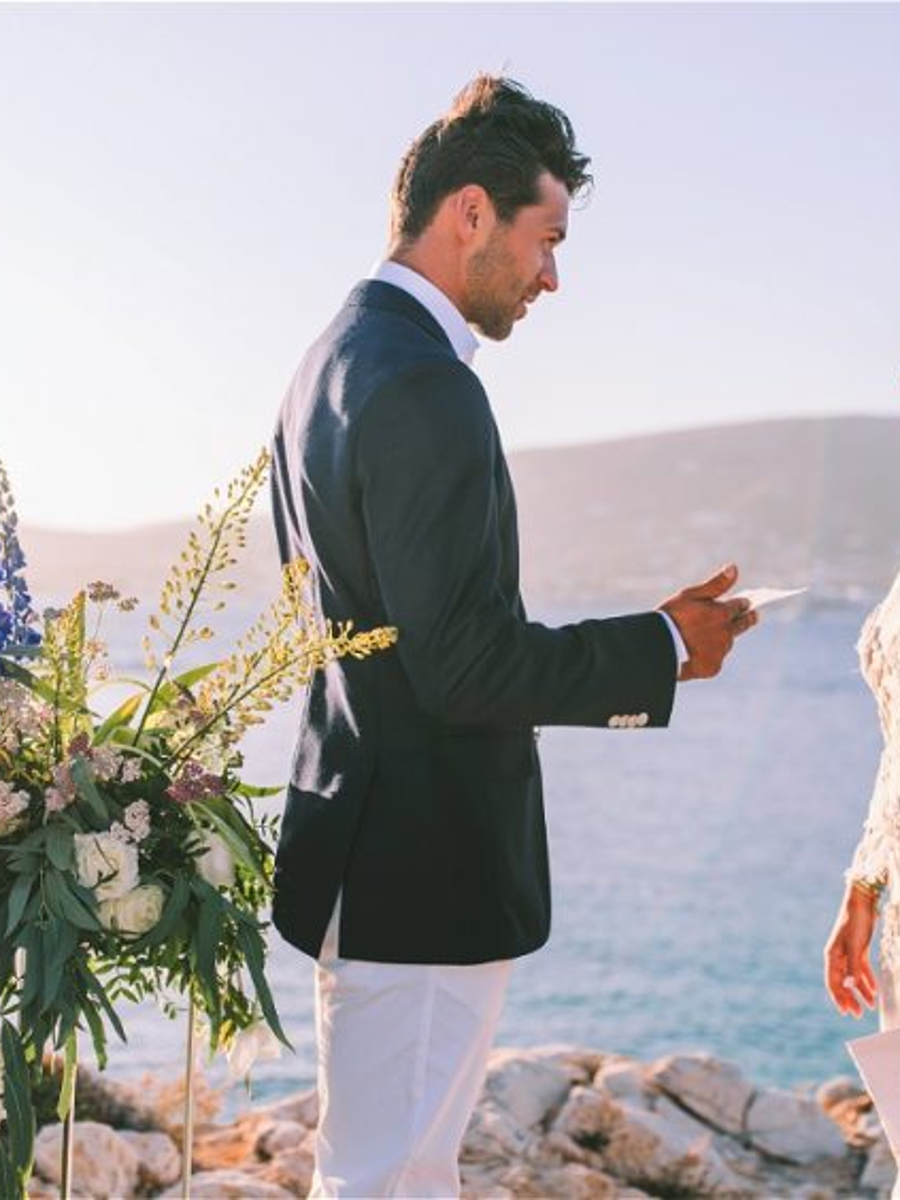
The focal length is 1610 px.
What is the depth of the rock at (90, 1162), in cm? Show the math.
Opposite edges: (34, 1160), (139, 1160)
Real size ≈ 31.4 cm
Apparent size = 139 - 34 = 105 px
Depth = focal length * real size / apparent size = 1610 * 31.4 / 105 = 481.5 cm
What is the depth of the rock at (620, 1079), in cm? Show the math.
Opposite edges: (595, 1072), (657, 1094)
Real size ≈ 24.3 cm
Apparent size = sqrt((657 - 595)^2 + (1094 - 1072)^2) = 66 px
Depth = focal length * real size / apparent size = 1610 * 24.3 / 66 = 592.8 cm
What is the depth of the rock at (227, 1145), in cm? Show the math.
Opposite edges: (188, 1155), (265, 1155)
Real size ≈ 26.6 cm
Apparent size = 265 - 188 = 77 px
Depth = focal length * real size / apparent size = 1610 * 26.6 / 77 = 556.2 cm
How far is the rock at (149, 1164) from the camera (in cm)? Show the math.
Opposite edges: (118, 1132), (176, 1183)
Real size ≈ 24.1 cm
Apparent size = sqrt((176 - 118)^2 + (1183 - 1132)^2) = 77 px
Depth = focal length * real size / apparent size = 1610 * 24.1 / 77 = 503.9 cm
